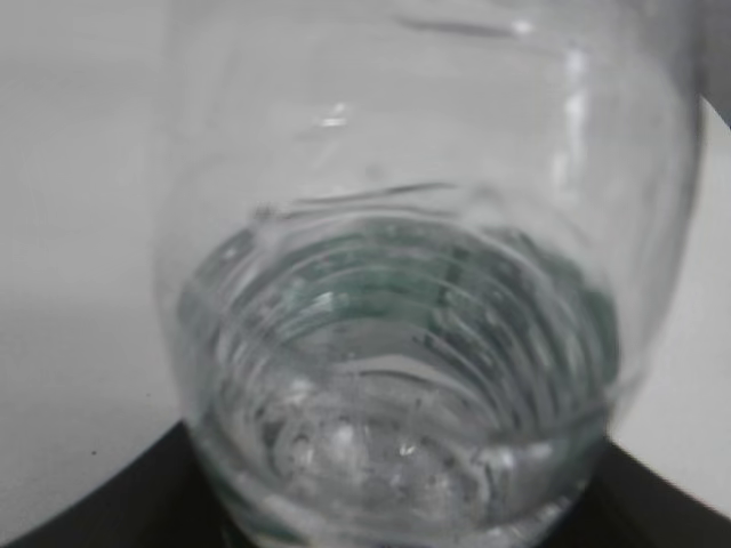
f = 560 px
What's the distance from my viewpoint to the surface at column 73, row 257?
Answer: It's 19.9 centimeters away.
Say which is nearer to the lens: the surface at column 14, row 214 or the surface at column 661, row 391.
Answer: Going with the surface at column 661, row 391.
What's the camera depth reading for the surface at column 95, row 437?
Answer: 15.0 centimeters.
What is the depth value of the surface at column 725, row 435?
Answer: Close to 16.4 centimeters.
